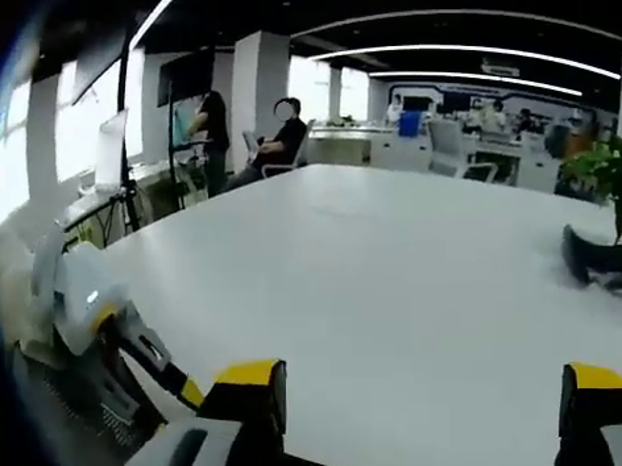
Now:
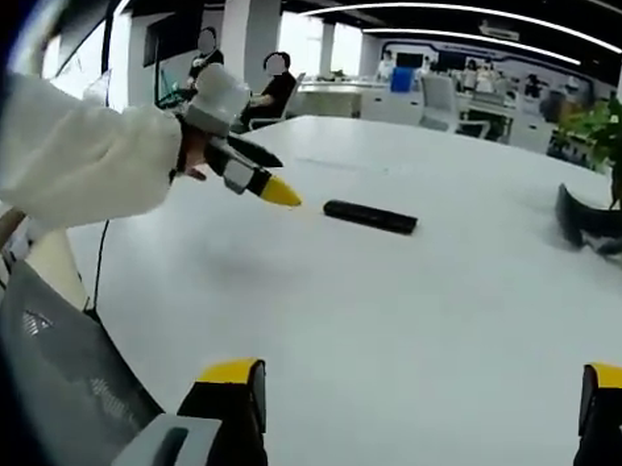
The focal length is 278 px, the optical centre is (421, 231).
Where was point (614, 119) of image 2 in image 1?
[616, 153]
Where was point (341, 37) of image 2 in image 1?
[349, 82]
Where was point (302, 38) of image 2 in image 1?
[311, 83]
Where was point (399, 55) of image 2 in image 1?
[406, 99]
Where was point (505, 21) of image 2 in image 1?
[505, 58]
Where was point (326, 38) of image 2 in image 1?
[334, 83]
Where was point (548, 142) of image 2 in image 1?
[556, 178]
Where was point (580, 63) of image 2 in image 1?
[581, 94]
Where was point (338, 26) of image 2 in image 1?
[344, 71]
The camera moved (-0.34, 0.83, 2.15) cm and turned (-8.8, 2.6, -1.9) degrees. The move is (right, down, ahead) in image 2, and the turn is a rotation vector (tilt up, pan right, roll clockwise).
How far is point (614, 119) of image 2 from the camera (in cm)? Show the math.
Match in image 1: (616, 153)
Lens distortion: too large to triangulate
Depth by eye ≈ 44.4 cm
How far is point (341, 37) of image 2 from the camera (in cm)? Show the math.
Match in image 1: (349, 82)
Lens distortion: too large to triangulate
Depth by eye ≈ 428.6 cm
